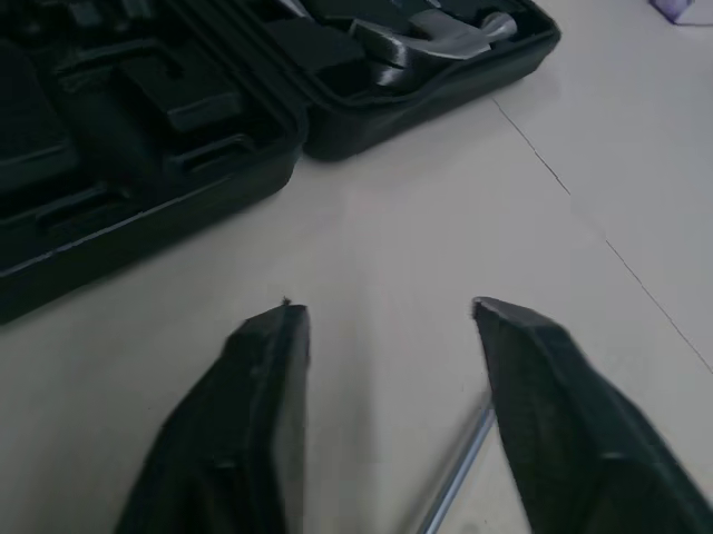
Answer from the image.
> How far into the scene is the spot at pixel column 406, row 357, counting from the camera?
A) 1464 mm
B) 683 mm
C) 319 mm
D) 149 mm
D)
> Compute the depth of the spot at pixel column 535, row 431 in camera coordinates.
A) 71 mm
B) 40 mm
A)
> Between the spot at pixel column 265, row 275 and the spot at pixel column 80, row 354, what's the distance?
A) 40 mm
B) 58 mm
B)
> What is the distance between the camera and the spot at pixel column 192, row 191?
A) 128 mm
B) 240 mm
A)
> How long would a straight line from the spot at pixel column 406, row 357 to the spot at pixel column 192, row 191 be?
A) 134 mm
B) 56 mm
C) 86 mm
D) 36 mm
C)
